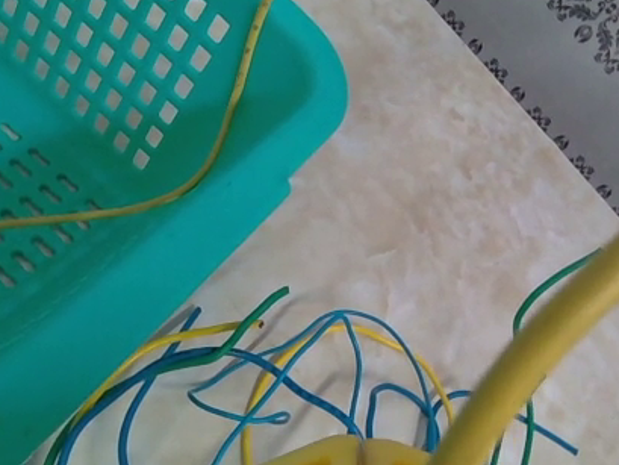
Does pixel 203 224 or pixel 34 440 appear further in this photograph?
pixel 203 224

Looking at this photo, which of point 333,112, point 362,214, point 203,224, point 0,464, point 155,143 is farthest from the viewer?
point 362,214

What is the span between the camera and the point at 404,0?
0.452 meters

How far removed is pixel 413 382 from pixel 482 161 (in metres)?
0.179

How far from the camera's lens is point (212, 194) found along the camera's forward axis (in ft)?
0.492

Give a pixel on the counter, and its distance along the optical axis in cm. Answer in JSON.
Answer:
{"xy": [459, 184], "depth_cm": 37.3}

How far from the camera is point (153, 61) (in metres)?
0.224

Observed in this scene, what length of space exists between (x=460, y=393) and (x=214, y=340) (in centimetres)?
12.5

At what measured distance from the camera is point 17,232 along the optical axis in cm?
22.9

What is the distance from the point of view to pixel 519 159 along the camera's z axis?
419 mm

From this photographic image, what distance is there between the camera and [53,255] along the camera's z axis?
0.759 ft

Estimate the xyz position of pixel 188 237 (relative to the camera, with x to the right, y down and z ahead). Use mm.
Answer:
(-28, 1, 142)

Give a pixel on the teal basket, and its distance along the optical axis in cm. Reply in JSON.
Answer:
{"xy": [307, 70], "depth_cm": 19.4}

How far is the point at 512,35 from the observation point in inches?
20.29

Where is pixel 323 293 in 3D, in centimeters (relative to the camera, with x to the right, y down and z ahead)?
(0.7, 2.9, 28.4)

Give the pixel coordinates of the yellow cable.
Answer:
(610, 273)

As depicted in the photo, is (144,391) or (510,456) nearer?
(144,391)

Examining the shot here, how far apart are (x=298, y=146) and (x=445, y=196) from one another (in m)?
0.207

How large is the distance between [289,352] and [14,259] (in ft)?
0.371

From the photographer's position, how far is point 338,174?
1.076ft
